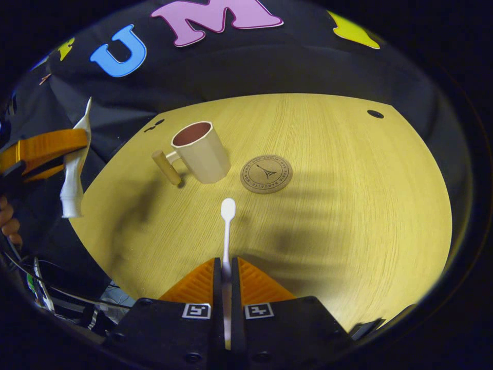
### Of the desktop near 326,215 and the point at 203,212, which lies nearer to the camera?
desktop near 326,215

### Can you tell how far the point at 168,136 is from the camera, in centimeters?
50.6

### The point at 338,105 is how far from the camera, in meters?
0.395

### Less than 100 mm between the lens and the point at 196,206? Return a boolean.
False

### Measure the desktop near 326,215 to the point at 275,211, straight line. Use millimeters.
74

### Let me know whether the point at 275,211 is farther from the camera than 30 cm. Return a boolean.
False

